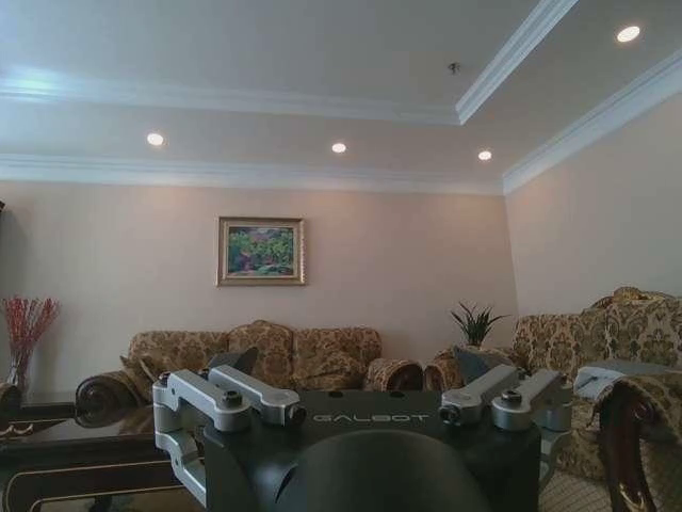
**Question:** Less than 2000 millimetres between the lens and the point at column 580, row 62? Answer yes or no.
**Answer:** No.

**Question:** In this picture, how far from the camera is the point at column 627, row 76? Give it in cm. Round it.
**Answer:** 276 centimetres.

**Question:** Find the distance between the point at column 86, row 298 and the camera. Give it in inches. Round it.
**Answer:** 136 inches.

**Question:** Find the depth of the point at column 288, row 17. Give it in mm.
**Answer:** 2308 millimetres.

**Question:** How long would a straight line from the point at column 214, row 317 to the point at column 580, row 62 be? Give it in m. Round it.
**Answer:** 3.29 metres.

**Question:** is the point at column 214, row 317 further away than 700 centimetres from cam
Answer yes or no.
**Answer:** No.

